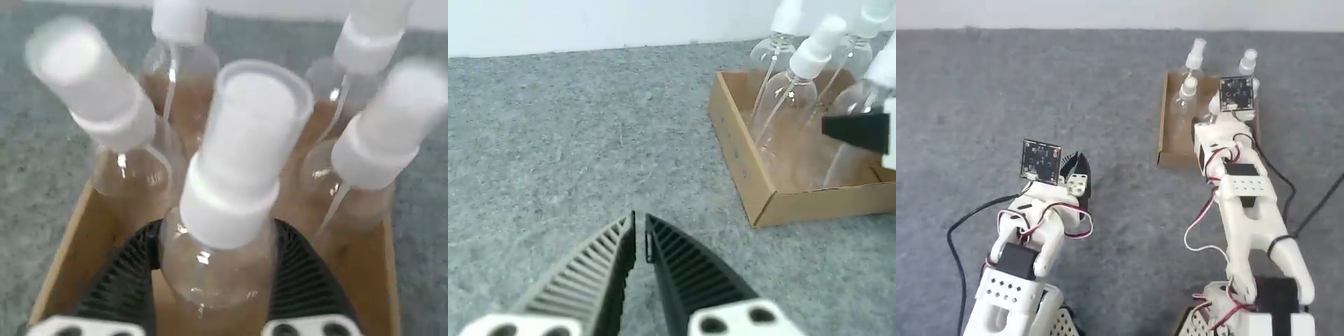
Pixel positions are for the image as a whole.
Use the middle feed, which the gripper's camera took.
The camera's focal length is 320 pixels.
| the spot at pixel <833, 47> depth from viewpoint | 8.9 inches |
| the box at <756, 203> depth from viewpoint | 9.9 inches |
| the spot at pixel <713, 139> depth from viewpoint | 12.8 inches |
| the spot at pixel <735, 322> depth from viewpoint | 2.9 inches |
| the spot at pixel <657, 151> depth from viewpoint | 12.1 inches |
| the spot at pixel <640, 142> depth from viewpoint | 12.3 inches |
